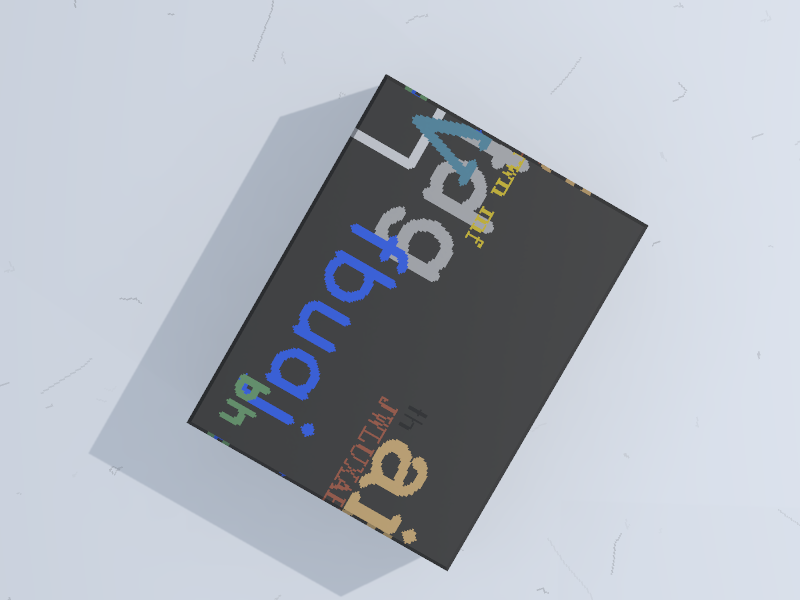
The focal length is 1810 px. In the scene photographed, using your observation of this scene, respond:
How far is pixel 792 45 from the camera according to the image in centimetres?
39.7

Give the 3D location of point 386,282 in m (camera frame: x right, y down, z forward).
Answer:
(-0.003, -0.004, 0.371)

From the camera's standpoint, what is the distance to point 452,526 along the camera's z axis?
1.224ft

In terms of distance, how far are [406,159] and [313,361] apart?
46 millimetres

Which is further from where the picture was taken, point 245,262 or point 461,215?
point 245,262

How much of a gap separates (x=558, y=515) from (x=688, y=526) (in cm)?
2.9

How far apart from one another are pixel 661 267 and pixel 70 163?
13.2cm

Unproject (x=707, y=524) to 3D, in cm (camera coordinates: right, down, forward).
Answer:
(6.8, 5.0, 40.2)

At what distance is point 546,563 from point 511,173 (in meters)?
0.091

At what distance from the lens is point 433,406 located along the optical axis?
0.372m

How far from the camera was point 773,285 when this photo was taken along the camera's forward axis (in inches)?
15.73

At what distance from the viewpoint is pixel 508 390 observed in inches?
14.63

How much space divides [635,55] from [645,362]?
0.068 m

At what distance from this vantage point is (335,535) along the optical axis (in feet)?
1.321

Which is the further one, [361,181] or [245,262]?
[245,262]

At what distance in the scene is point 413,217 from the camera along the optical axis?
370 millimetres

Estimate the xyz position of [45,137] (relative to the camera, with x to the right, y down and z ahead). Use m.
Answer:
(-0.078, -0.036, 0.398)

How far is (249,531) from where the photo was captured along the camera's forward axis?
0.403 m

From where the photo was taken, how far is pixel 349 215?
0.370 meters
